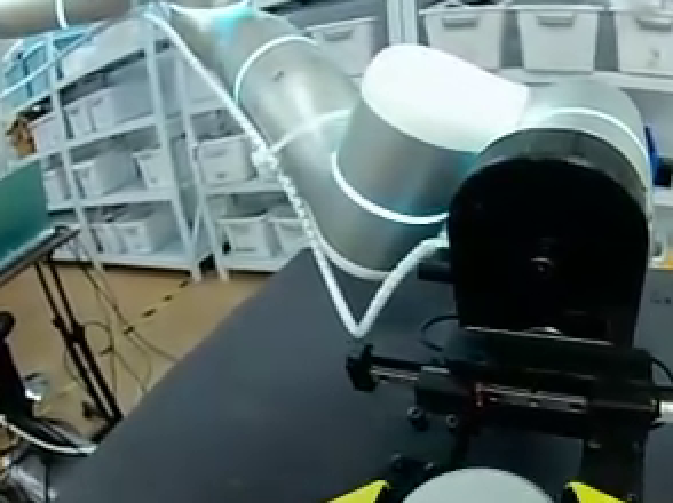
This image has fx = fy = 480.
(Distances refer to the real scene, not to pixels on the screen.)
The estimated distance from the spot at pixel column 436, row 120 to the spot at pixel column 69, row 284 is 3.50 m.
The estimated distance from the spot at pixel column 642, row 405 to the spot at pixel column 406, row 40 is 1.75 m.
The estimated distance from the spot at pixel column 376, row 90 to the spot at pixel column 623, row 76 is 1.46 m.
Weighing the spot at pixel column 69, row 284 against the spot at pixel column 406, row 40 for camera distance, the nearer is the spot at pixel column 406, row 40.
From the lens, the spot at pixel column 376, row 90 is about 0.30 m away.
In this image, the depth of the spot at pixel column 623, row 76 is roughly 1.34 m.
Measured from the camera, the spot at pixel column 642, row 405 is 0.12 m away.
